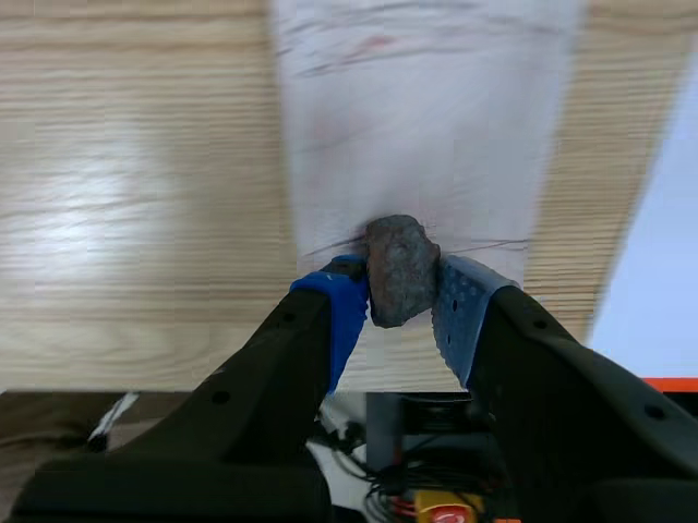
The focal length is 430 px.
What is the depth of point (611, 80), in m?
0.102
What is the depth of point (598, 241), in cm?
12.7
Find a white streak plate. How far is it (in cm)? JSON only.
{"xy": [425, 142], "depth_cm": 10.1}
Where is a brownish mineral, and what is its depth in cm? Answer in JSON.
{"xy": [401, 267], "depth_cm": 12.9}
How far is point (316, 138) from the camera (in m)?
0.101
